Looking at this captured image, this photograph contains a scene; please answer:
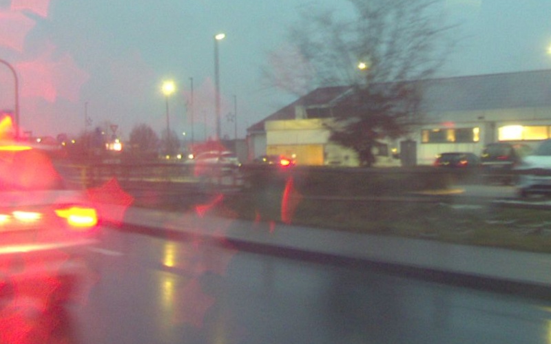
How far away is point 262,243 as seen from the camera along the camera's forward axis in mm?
11276

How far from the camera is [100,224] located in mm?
5936

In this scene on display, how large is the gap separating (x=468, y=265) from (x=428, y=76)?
555 inches

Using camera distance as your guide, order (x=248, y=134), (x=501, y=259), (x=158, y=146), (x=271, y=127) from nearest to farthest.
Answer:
(x=501, y=259) < (x=158, y=146) < (x=271, y=127) < (x=248, y=134)

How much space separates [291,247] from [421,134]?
36.3 feet

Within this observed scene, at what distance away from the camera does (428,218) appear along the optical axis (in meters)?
18.2

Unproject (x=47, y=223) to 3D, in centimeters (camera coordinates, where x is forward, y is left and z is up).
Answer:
(570, 191, -42)

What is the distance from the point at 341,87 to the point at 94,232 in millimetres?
15090

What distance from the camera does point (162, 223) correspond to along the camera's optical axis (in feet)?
48.3

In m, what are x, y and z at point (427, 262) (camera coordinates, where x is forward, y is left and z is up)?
(9.17, -1.99, -1.15)

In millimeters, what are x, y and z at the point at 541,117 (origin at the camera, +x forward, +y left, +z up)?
(44933, -17027, 3434)

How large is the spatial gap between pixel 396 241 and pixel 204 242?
11.1 feet

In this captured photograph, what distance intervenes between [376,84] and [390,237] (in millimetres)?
9698

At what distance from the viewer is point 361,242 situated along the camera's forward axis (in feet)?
37.1

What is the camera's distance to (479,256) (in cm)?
961

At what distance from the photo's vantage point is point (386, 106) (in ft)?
69.2

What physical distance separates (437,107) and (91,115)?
46.3 metres

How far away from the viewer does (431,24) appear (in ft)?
64.4

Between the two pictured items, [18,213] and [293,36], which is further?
[293,36]

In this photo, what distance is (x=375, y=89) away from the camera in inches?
800

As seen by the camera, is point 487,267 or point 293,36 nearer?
point 487,267

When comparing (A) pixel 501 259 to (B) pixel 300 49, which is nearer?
(A) pixel 501 259

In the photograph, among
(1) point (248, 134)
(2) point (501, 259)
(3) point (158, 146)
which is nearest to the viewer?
(2) point (501, 259)
